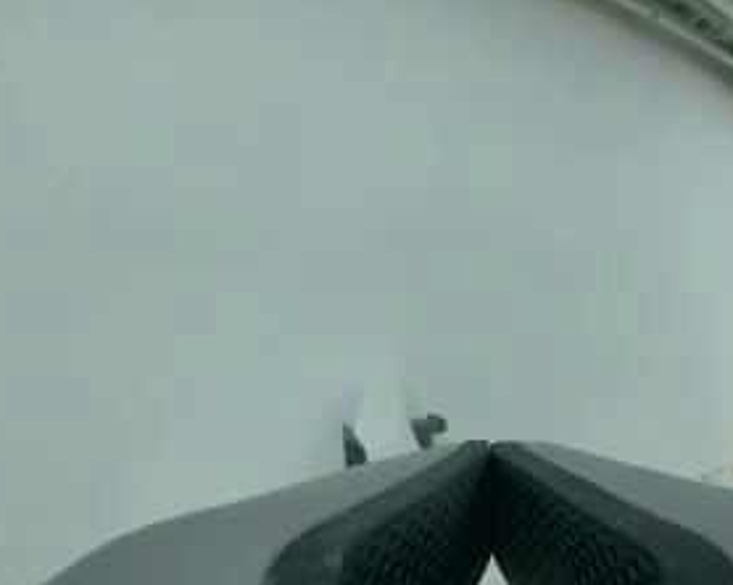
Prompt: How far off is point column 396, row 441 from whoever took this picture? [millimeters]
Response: That's 642 mm.

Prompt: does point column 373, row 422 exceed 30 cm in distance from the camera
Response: yes

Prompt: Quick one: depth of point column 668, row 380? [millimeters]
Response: 961 mm or so.

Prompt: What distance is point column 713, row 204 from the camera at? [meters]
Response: Depth: 1.165 m.

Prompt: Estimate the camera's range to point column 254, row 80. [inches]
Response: Maybe 30.9 in.

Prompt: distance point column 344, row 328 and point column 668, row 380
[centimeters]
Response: 96.9 cm or so.

